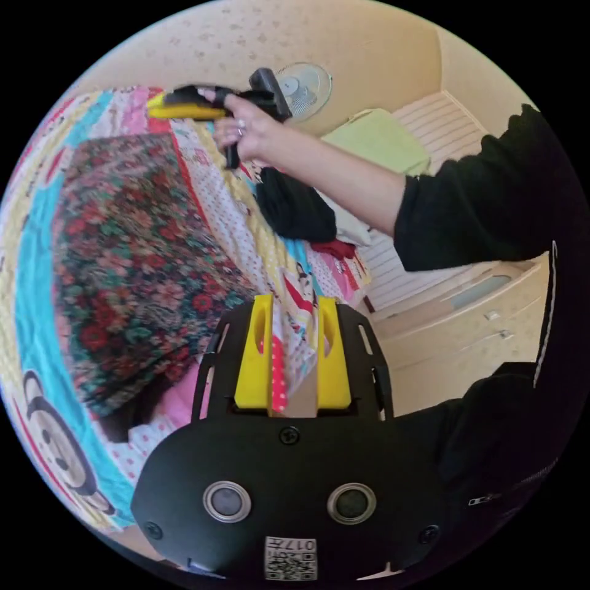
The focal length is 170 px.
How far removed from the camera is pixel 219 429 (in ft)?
0.149

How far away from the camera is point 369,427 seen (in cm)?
4.7

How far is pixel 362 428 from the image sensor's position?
0.155 feet

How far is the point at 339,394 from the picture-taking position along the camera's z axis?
2.58 inches

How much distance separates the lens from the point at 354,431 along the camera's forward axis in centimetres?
4.6

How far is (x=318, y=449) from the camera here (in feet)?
0.139

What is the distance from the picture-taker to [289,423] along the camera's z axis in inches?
1.95
